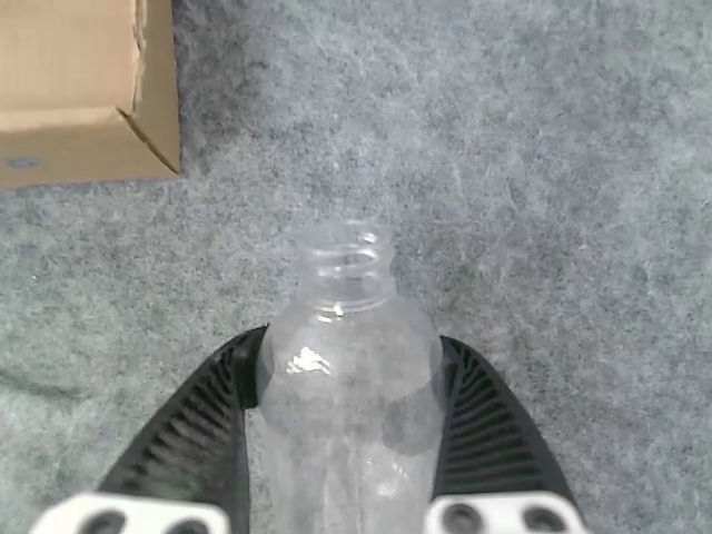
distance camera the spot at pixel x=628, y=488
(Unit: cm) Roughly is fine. 19 cm.
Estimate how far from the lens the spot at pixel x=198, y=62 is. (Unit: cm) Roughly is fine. 19 cm.
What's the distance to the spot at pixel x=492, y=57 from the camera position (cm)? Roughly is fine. 21 cm.
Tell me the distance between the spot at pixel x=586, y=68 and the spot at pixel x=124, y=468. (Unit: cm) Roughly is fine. 22 cm.
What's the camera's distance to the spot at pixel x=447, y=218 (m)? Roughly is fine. 0.20 m.
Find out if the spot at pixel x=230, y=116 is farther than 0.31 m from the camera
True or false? False.
